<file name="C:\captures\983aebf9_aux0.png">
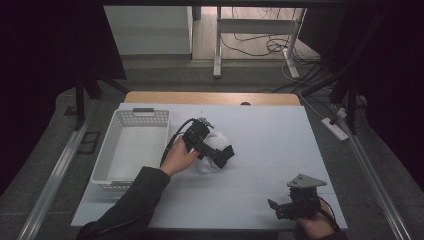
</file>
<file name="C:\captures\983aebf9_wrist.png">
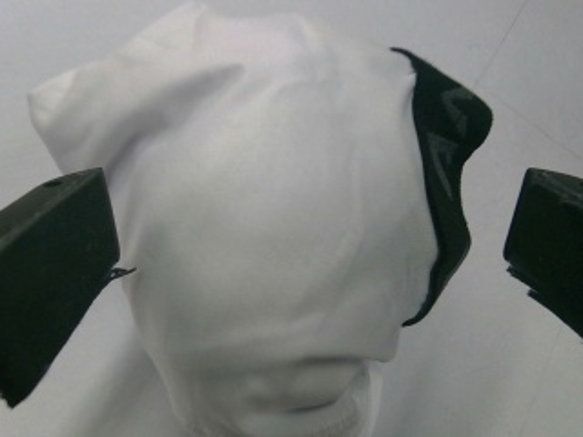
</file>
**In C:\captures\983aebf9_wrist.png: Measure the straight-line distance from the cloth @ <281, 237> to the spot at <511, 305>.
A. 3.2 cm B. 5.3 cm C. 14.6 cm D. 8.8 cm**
C. 14.6 cm

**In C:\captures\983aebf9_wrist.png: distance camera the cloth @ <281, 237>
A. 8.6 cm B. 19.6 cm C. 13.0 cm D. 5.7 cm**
A. 8.6 cm

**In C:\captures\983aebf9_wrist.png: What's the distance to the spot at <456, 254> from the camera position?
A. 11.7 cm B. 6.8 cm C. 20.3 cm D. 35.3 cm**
A. 11.7 cm

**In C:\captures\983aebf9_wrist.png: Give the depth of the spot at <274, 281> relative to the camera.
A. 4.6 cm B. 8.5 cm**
B. 8.5 cm

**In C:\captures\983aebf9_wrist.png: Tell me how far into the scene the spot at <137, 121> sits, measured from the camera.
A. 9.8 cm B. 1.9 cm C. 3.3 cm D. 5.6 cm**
A. 9.8 cm

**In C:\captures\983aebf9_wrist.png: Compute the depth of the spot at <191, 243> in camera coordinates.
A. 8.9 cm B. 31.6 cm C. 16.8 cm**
A. 8.9 cm

